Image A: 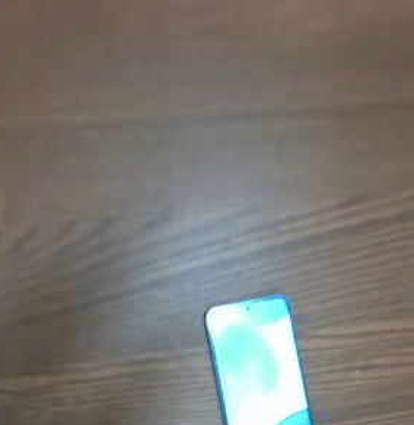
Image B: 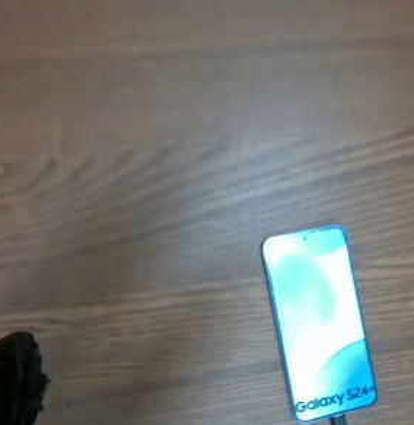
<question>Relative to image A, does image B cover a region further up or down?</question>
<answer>down</answer>
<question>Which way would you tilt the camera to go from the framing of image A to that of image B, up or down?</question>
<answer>down</answer>
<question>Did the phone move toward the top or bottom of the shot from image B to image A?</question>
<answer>bottom</answer>
